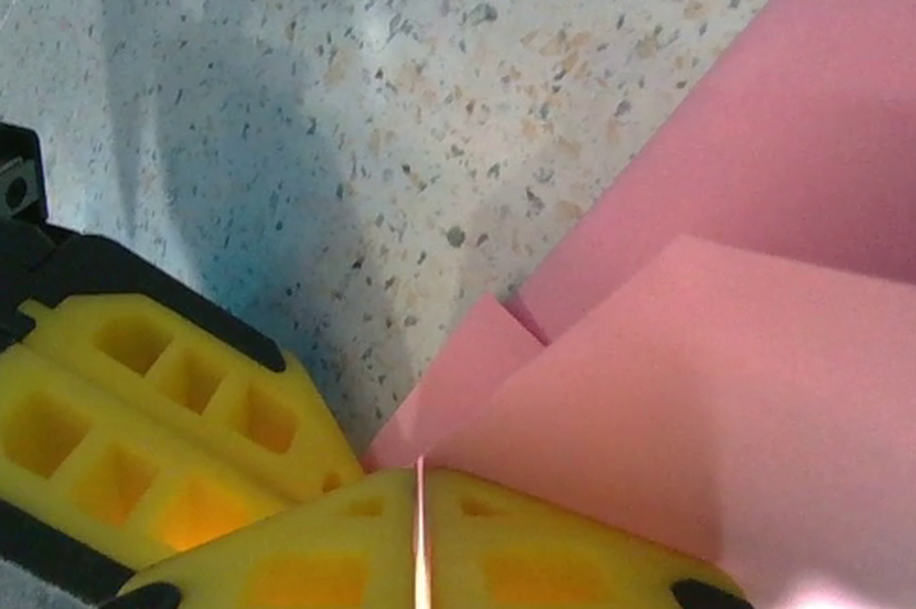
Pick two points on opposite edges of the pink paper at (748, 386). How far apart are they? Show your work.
Real span ≈ 2.8 cm
Edges: (712, 560), (776, 258)
Apparent span = sqrt((776 - 712)^2 + (560 - 258)^2) = 309 px
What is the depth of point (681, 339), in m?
0.064
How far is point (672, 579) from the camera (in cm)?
6.3
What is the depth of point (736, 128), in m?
0.087
